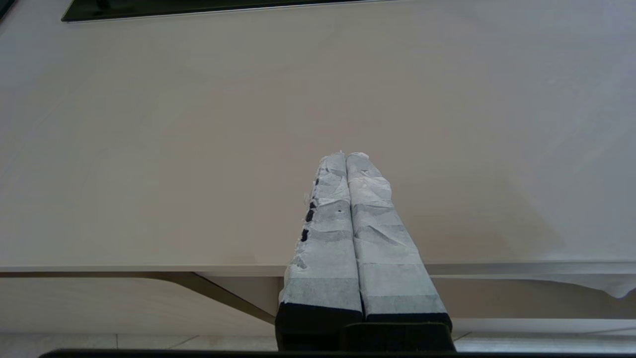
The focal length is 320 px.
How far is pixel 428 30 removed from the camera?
0.32m

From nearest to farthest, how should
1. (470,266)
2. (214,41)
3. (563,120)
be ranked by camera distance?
(470,266), (563,120), (214,41)

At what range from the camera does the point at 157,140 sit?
277 mm

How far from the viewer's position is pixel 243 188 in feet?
0.81

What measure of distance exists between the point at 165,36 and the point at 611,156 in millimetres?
420

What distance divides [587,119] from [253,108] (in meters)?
0.27

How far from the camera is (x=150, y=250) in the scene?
0.748 feet

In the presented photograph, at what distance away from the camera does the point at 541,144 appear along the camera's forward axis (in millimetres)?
245

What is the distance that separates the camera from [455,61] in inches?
11.55

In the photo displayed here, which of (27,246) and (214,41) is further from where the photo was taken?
(214,41)

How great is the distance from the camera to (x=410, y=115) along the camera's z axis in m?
0.27

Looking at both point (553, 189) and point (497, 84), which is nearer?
point (553, 189)

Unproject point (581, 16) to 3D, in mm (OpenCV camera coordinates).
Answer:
(254, -162, 309)

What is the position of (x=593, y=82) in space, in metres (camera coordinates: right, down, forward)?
(0.232, -0.085, 0.269)

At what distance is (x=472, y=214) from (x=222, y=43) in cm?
28.5

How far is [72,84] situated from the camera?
319 mm

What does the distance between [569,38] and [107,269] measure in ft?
1.43

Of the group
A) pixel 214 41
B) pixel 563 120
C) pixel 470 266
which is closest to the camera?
pixel 470 266

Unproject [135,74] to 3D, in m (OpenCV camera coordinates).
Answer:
(-0.183, -0.108, 0.319)

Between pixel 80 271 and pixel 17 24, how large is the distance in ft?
1.12

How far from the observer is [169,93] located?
303 millimetres

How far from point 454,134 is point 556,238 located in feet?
0.33

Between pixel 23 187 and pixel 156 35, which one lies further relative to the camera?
pixel 156 35
